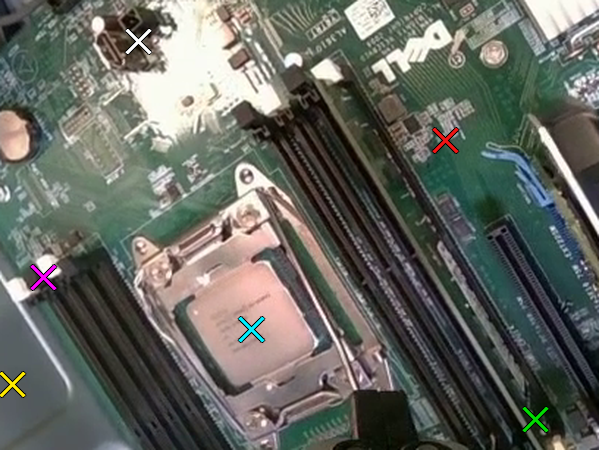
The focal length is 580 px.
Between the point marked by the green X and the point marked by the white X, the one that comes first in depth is the point marked by the green X.
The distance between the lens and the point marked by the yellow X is 23.7 cm.
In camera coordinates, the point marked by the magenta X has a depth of 23.2 cm.
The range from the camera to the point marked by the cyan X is 21.8 cm.
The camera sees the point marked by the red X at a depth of 18.7 cm.
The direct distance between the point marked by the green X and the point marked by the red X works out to 9.7 cm.
